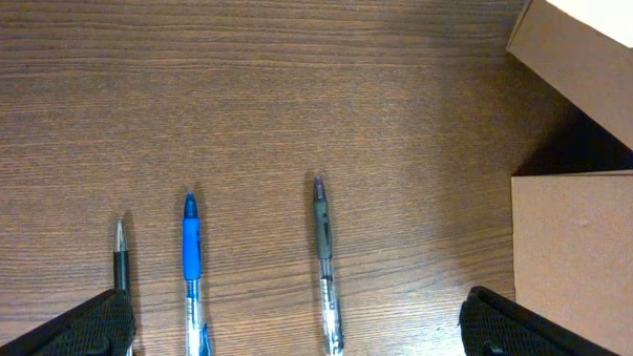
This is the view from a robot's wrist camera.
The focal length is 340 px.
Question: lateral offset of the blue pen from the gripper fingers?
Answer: 7.1 cm to the left, approximately.

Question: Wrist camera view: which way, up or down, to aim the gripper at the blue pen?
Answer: In the picture, down.

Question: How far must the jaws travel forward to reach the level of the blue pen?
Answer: Estimated 9.4 cm.

